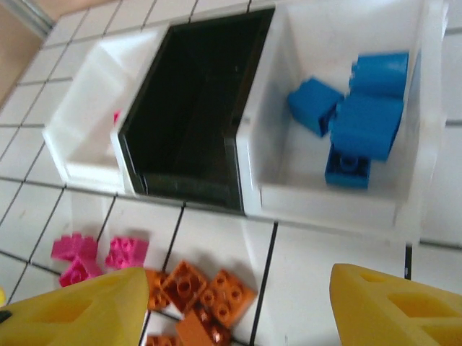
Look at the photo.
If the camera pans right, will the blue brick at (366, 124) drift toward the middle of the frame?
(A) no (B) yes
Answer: (B) yes
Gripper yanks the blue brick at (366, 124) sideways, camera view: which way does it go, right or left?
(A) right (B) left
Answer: (B) left
